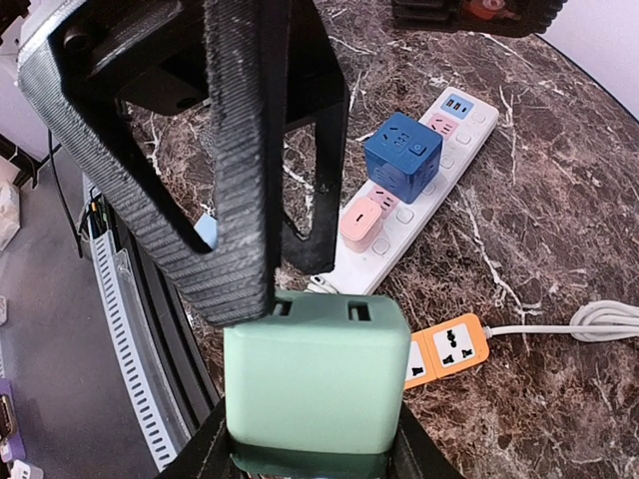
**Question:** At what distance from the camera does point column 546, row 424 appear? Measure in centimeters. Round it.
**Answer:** 26 centimeters, roughly.

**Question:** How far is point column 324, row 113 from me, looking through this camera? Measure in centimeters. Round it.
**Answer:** About 13 centimeters from the camera.

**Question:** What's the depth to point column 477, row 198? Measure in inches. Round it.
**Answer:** 14 inches from the camera.

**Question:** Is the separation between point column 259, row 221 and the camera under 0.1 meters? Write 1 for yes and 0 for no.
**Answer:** 1

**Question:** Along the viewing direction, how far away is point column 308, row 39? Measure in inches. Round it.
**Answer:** 4 inches or so.

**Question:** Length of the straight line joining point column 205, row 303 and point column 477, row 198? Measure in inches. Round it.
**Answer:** That's roughly 15 inches.

